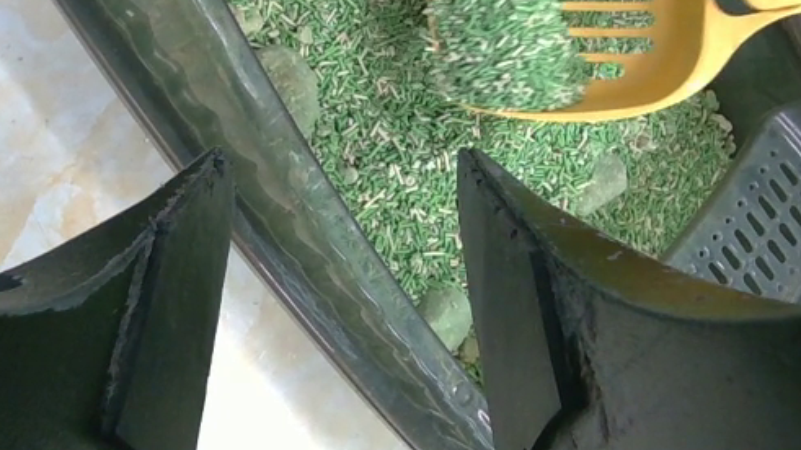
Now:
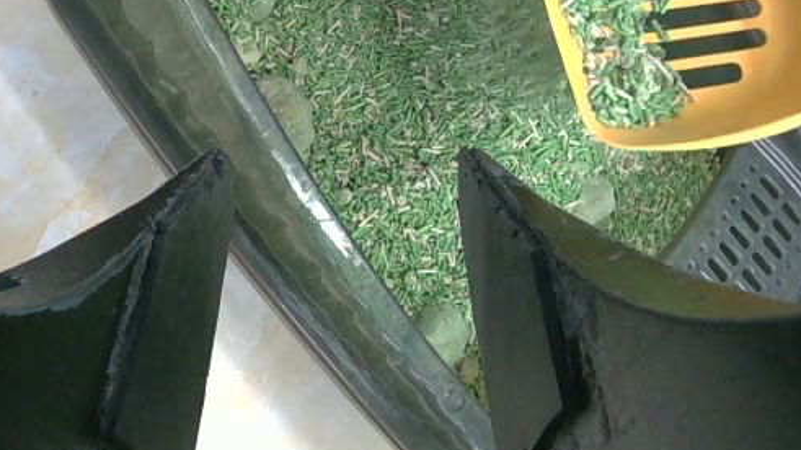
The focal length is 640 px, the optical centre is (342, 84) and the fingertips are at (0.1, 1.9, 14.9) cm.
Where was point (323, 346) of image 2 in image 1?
[325, 334]
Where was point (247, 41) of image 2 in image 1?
[249, 8]
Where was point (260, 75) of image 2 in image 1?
[262, 45]
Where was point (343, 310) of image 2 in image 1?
[348, 301]
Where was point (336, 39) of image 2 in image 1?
[344, 6]
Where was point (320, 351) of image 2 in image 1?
[320, 336]
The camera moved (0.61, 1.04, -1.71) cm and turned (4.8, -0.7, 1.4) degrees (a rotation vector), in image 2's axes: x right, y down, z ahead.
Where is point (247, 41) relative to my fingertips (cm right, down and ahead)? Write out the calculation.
Same point in image 1: (249, 8)
Lens distortion: small
Without the rotation = (249, 8) rotated by (-4.8, 0.7, -1.4) degrees = (256, 64)
Parallax in y = 64 - 41 = 23 px
Pixels from centre = 64 - 84 = -20 px
Depth = (focal length × move down - pixels from centre × move ahead) / parallax = (640 × 1.04 - (-20) × (-1.71)) / 23 = (665.6 - 34.2) / 23 = 631.4 / 23 = 27.5 cm
Right of the camera = (x - centre x) × depth / focal length = (247 - 342) × 27.5 / 640 = -4.1 cm
Down from the camera = (y - centre y) × depth / focal length = (41 - 84) × 27.5 / 640 = -1.8 cm
From the fingertips = (right, down, depth) - fingertips = (-4.1, -1.8, 27.5) - (0.1, 1.9, 14.9) = (-4.2, -3.7, 12.6) cm
Between the fingers? no
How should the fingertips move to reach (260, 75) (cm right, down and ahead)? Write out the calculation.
Same point in image 1: (262, 45)
Lens distortion: small
Without the rotation = (262, 45) rotated by (-4.8, 0.7, -1.4) degrees = (270, 101)
Parallax in y = 101 - 75 = 26 px
Pixels from centre = 101 - 84 = 17 px
Depth = (focal length × move down - pixels from centre × move ahead) / parallax = (640 × 1.04 - 17 × (-1.71)) / 26 = (665.6 - (-29.07)) / 26 = 694.67 / 26 = 26.7 cm
Right of the camera = (x - centre x) × depth / focal length = (260 - 342) × 26.7 / 640 = -3.4 cm
Down from the camera = (y - centre y) × depth / focal length = (75 - 84) × 26.7 / 640 = -0.4 cm
From the fingertips = (right, down, depth) - fingertips = (-3.4, -0.4, 26.7) - (0.1, 1.9, 14.9) = (-3.5, -2.3, 11.8) cm
Between the fingers? no
